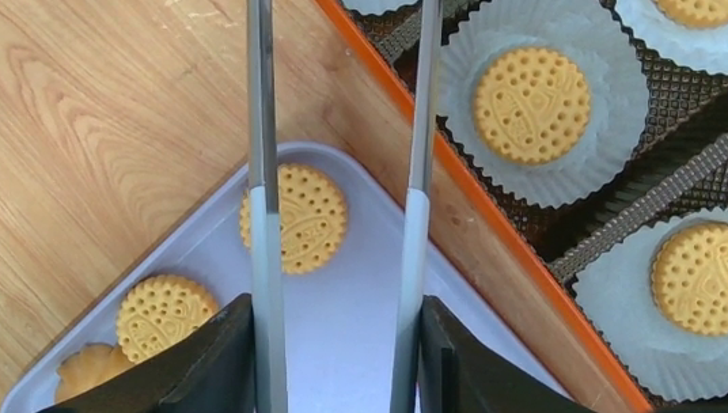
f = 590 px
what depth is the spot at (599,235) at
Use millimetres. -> 218 millimetres
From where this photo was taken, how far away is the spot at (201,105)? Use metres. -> 0.264 metres
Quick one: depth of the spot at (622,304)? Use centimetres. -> 25.3 centimetres
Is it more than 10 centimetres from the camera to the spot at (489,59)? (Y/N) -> Y
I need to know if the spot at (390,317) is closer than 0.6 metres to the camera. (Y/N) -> Y
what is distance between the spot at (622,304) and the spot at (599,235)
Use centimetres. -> 5.4 centimetres
